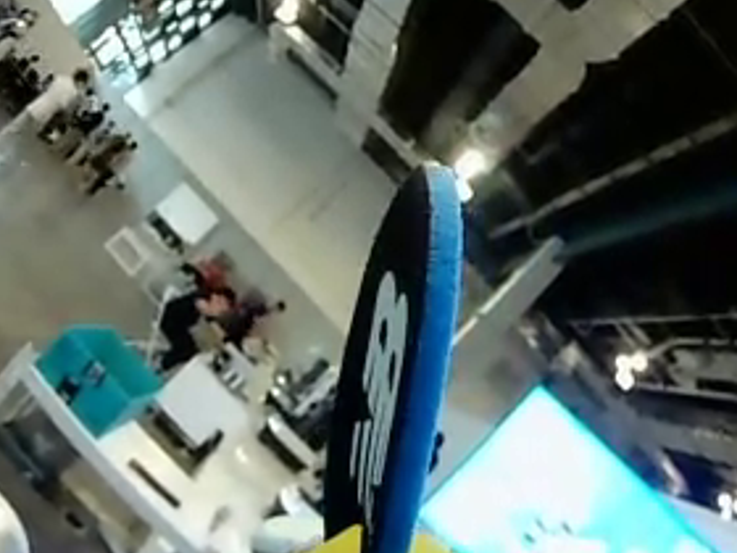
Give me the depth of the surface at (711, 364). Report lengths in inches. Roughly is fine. 242 inches from the camera.
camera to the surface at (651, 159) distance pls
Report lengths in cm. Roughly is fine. Its depth is about 532 centimeters.
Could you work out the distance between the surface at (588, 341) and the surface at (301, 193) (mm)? Around 4873 millimeters.
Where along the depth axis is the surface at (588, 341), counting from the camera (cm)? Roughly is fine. Its depth is about 804 centimeters.
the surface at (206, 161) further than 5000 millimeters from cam yes
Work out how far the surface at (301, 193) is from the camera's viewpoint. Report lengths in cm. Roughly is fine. 814 centimeters from the camera.
